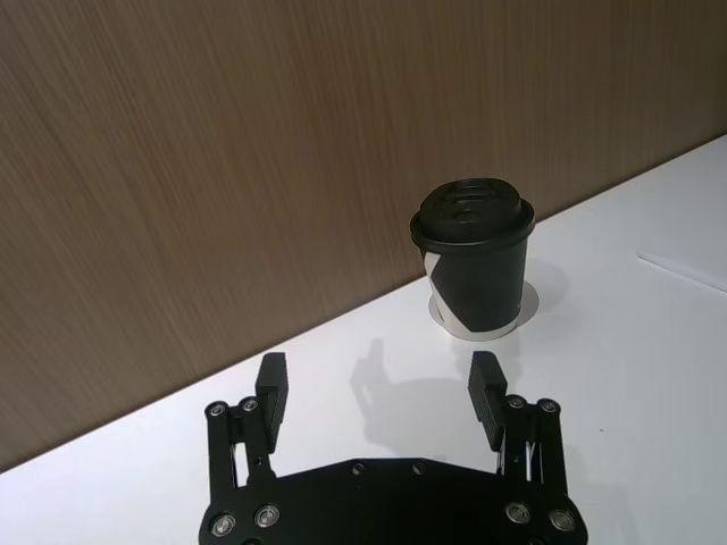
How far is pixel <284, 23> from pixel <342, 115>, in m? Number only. 0.08
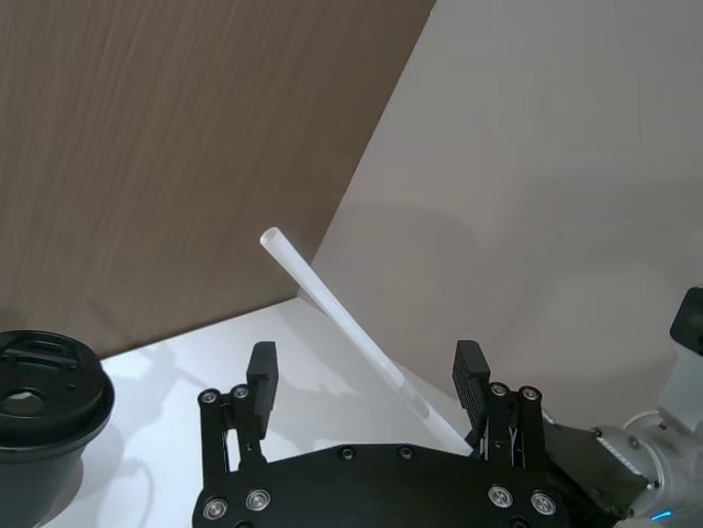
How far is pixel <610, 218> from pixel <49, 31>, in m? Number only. 0.61
